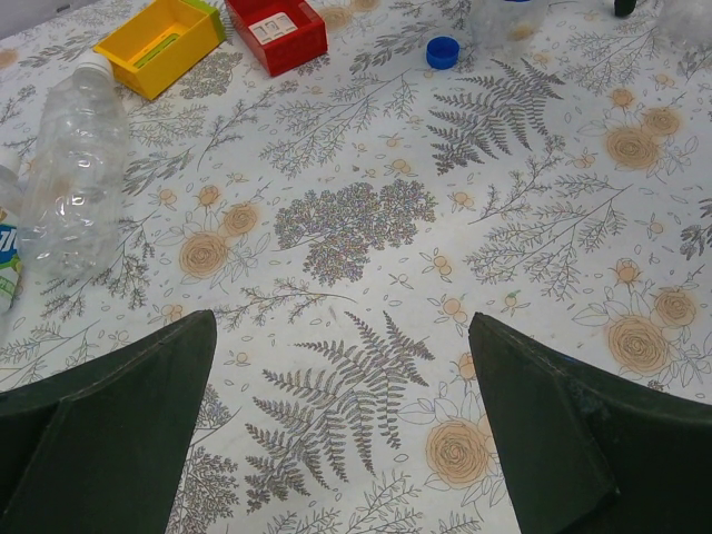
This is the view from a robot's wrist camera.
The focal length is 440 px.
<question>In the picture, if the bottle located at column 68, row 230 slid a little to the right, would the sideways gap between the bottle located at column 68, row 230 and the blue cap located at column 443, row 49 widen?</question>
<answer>no</answer>
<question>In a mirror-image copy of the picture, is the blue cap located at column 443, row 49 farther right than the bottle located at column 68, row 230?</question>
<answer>no</answer>
